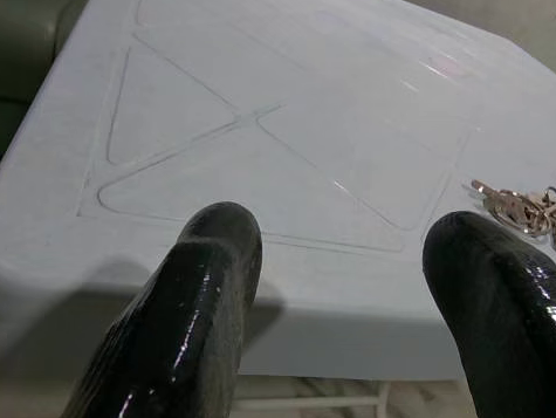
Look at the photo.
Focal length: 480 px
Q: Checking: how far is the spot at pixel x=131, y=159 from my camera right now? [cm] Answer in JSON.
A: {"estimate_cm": 19.7}
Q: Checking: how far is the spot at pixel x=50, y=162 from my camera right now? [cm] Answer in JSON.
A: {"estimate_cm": 17.7}
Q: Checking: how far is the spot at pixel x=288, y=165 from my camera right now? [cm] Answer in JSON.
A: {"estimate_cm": 23.4}
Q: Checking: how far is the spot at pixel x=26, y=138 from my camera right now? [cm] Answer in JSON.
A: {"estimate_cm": 18.2}
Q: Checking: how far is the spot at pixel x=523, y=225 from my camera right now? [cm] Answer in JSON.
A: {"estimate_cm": 26.0}
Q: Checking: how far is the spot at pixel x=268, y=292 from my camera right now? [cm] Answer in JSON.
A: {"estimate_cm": 16.0}
